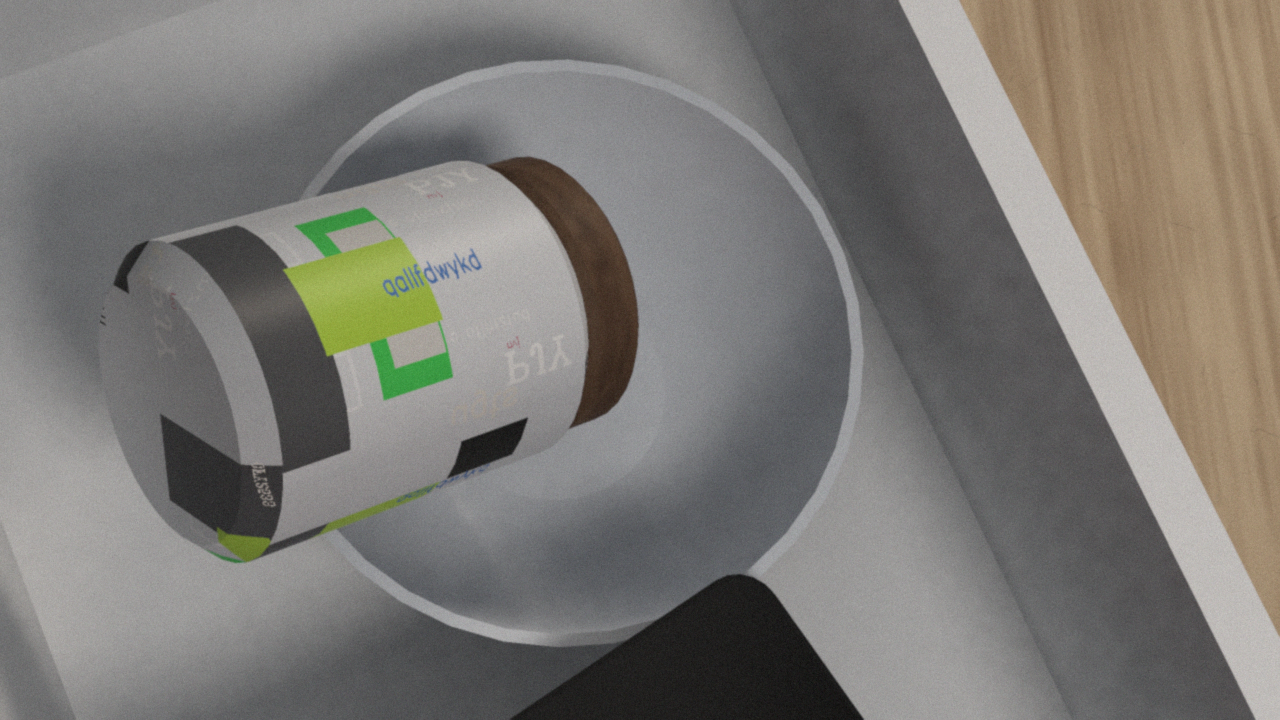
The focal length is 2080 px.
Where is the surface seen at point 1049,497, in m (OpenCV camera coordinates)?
(0.097, 0.033, 0.496)

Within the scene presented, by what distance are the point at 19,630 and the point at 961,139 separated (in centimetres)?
24.7

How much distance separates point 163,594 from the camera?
0.53 m

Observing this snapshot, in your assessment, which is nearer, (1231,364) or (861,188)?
(861,188)

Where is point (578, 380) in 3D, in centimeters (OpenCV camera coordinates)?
(-1.4, 0.5, 46.8)

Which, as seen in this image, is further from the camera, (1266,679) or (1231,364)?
(1231,364)

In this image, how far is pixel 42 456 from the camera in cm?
54.0

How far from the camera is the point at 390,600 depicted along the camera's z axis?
538mm

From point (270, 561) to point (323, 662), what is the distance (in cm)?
3.0

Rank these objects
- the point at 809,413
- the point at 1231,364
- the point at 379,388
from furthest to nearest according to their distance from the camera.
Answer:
the point at 1231,364 → the point at 809,413 → the point at 379,388

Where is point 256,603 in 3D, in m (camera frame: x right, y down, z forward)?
(-0.098, 0.062, 0.535)

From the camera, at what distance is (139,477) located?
0.46 meters

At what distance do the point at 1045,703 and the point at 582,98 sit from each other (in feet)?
0.65

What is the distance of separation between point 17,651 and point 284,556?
3.22 inches

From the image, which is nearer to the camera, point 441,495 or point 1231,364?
point 441,495

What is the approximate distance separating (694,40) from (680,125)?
0.201ft

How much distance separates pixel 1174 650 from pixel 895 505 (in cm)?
11.2

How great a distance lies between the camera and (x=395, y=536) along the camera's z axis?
1.695ft

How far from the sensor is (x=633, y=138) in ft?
1.77

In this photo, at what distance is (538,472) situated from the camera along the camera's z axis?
0.55 metres

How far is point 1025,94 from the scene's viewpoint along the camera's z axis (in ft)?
1.94

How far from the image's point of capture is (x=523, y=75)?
0.52m

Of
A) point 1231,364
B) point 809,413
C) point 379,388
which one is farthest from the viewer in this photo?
point 1231,364
